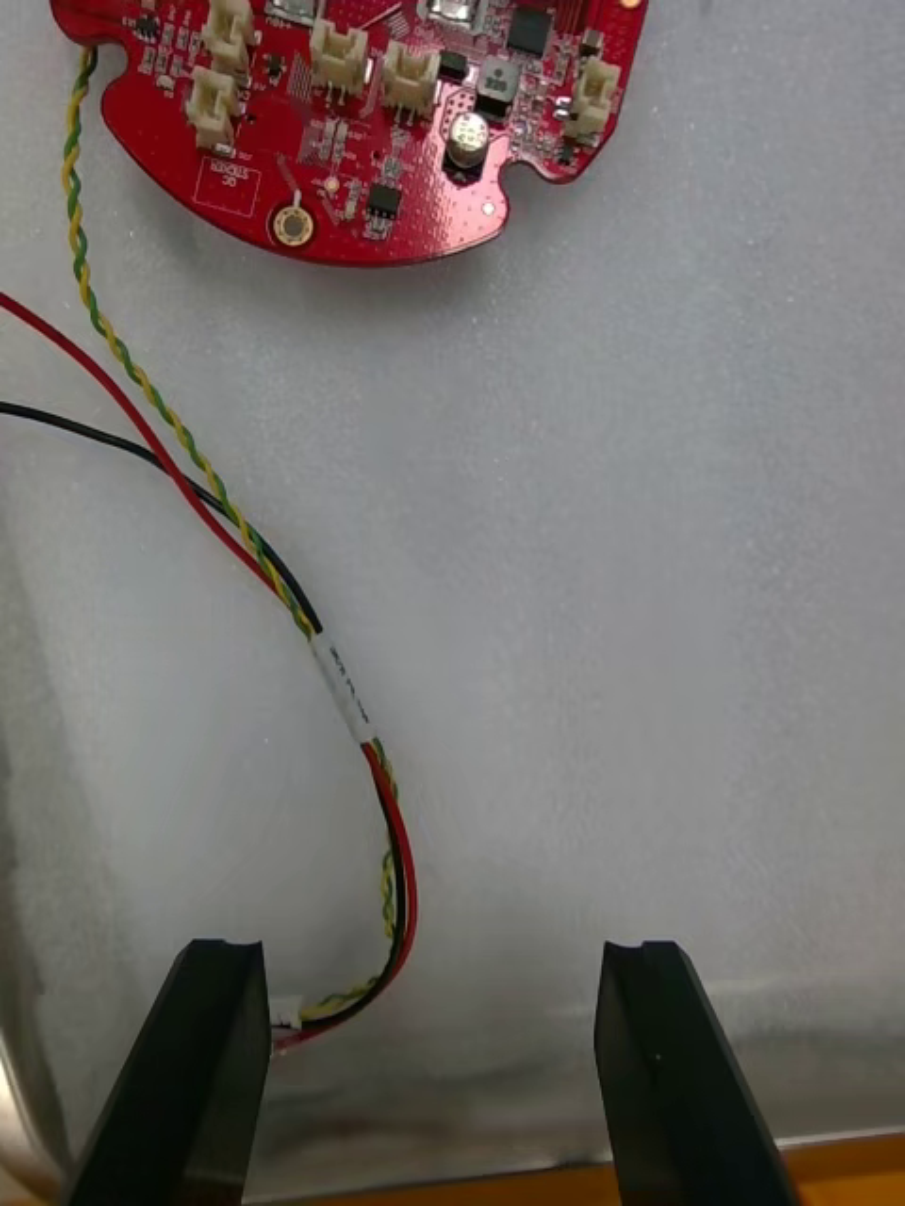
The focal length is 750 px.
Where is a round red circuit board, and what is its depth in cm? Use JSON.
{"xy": [359, 114], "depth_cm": 11.4}
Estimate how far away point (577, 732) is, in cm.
15.4
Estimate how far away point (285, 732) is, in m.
0.153
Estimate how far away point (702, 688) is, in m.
0.152
